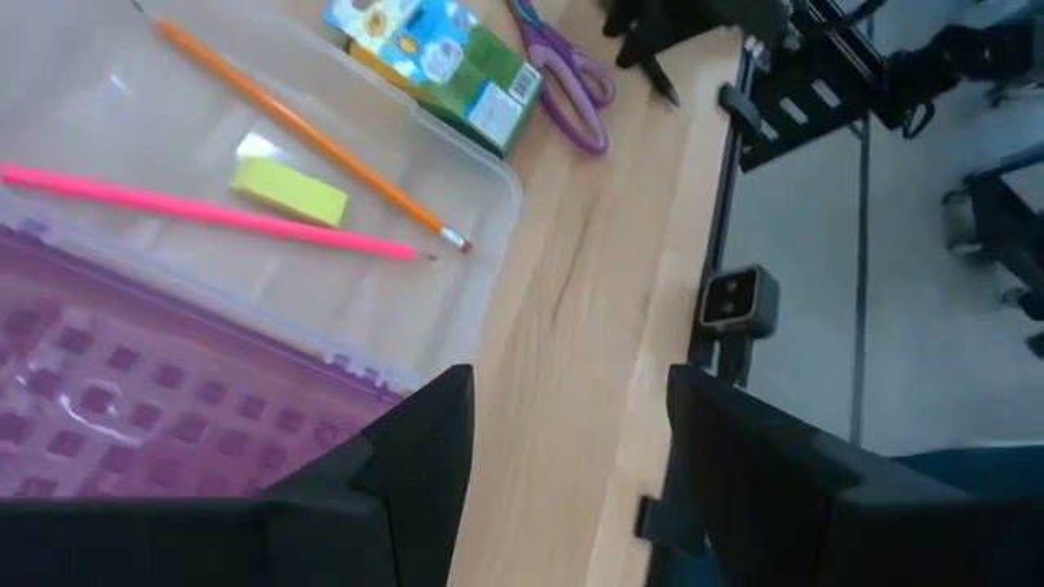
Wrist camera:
Operator: After img = np.flipud(img), which side of the pink pencil at (77, 188) is the yellow eraser on, left or right?
Robot: right
Operator: Sweeping the gripper from the image's right edge toward its left edge, which object does it meet first, the yellow eraser or the pink pencil at (77, 188)?
Robot: the yellow eraser
Operator: If the photo were rotated 90 degrees clockwise, which would be further left: the pink pencil at (77, 188) or the orange pencil at (212, 62)?
Robot: the pink pencil
